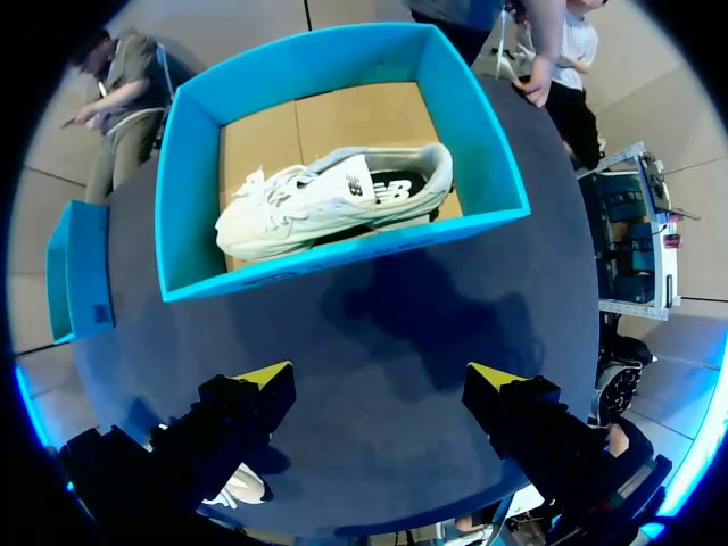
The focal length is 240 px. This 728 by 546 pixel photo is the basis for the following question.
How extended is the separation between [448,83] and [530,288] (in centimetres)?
33.4

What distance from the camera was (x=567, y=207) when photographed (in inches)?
13.54

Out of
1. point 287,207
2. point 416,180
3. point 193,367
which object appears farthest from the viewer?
point 193,367

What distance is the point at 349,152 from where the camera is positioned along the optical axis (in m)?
0.208

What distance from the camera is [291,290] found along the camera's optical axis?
0.313m

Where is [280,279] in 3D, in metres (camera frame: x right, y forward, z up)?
(-0.132, 0.298, 0.001)

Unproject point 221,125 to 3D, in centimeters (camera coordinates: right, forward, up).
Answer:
(-27.8, 28.5, 27.0)

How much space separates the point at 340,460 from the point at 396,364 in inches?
8.28

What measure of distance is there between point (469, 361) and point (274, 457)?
0.383 meters

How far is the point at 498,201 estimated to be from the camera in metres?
0.228

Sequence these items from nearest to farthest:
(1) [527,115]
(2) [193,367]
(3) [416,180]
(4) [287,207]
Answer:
1. (4) [287,207]
2. (3) [416,180]
3. (2) [193,367]
4. (1) [527,115]

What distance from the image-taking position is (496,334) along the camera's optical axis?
0.335 meters

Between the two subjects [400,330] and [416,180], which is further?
[400,330]

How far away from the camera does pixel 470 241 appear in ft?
1.079

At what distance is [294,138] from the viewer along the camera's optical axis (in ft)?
0.997

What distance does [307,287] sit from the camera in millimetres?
314

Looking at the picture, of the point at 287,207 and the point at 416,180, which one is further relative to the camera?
the point at 416,180

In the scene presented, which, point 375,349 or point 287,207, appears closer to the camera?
point 287,207

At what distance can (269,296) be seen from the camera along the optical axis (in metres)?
0.310

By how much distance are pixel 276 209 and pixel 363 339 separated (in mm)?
201

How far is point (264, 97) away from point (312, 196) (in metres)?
0.249

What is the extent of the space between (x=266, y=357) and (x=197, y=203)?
241 mm

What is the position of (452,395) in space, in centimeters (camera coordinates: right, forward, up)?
(11.3, 33.2, -18.1)
